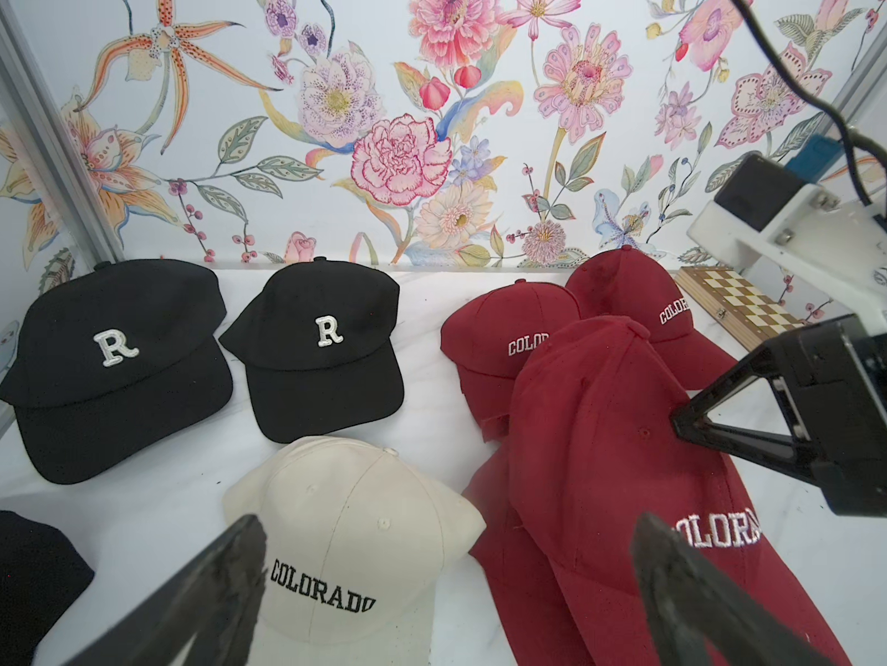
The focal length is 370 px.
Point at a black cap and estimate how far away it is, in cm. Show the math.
Location: (120, 371)
Edges: (76, 278), (159, 439)
Span in the image = √((159 - 76)² + (439 - 278)²) = 181 px
True span ≈ 17.9 cm
Distance from the camera = focal length × true span / span in the image = 370 × 17.9 / 181 = 36.6 cm
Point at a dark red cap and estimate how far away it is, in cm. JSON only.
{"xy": [490, 336], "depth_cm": 45.7}
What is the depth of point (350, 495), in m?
0.263
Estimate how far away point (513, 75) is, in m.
0.549
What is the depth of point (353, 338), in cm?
43.6
